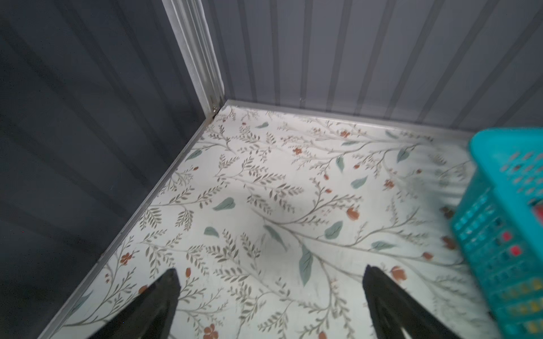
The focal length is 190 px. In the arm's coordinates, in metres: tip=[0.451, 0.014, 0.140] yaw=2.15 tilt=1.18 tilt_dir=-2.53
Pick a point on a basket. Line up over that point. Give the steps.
Basket: pixel (496, 225)
Where the gripper would land: (279, 313)
Error right in the picture ≈ 0.191 m
Error up in the picture ≈ 0.047 m
Picture right, in the arm's axes = (cos(yaw), sin(yaw)) = (cos(2.15), sin(2.15)) = (-0.547, 0.837)
Picture up, in the arm's axes = (-sin(yaw), cos(yaw)) = (-0.837, -0.547)
Move = error right · picture right + error up · picture up = 0.191 · (-0.547, 0.837) + 0.047 · (-0.837, -0.547) = (-0.144, 0.134) m
New position = tip + move = (0.451, 0.014) + (-0.144, 0.134) = (0.307, 0.148) m
Length of the move = √((-0.144)² + 0.134²) = 0.197 m
Lined up before the move (within 0.02 m)? 0.197 ≥ 0.02, so no
